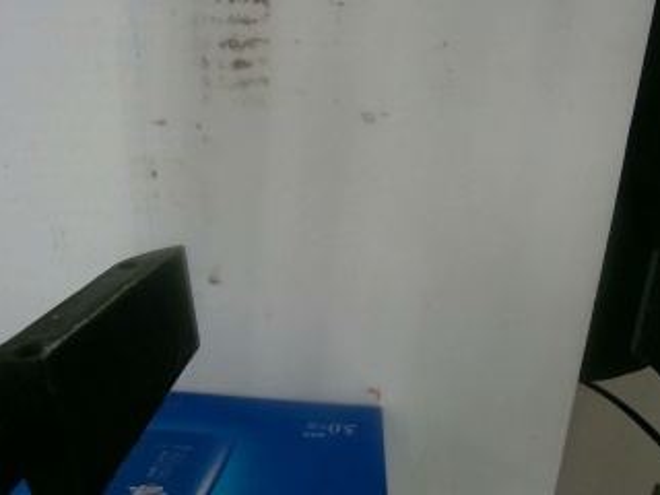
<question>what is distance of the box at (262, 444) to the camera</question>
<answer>about 272 mm</answer>
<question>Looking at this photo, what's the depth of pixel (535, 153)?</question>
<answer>about 268 mm</answer>
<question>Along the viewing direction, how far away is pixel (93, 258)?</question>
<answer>about 305 mm</answer>
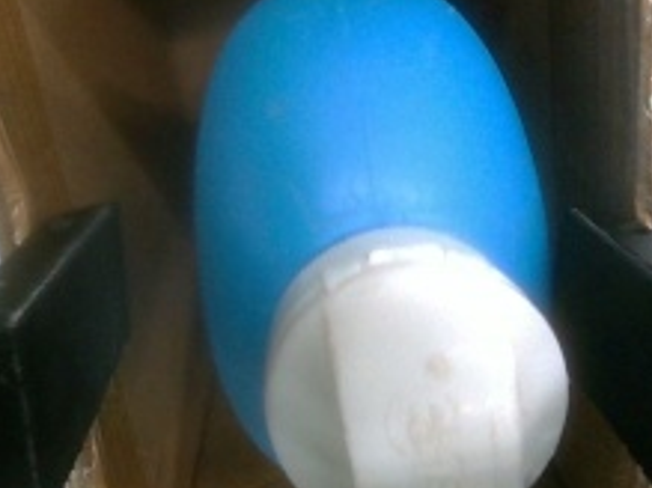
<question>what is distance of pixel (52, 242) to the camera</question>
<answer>about 85 mm</answer>
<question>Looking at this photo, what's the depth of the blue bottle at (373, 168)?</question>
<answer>about 70 mm</answer>
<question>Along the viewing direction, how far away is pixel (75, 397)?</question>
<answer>about 78 mm</answer>
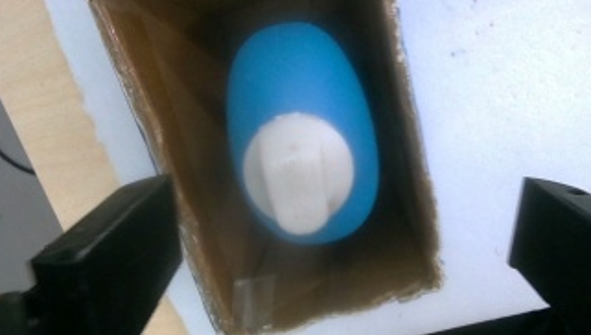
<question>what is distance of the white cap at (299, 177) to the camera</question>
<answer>about 109 mm</answer>
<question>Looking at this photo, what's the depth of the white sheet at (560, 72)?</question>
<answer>about 280 mm</answer>
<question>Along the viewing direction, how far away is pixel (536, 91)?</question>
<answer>about 285 mm</answer>
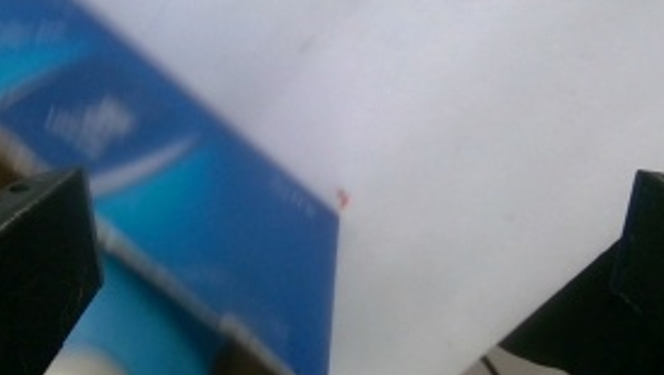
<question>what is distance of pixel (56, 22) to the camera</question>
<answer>about 241 mm</answer>
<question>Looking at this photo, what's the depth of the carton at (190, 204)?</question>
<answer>about 208 mm</answer>
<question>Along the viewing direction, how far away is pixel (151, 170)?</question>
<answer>about 206 mm</answer>
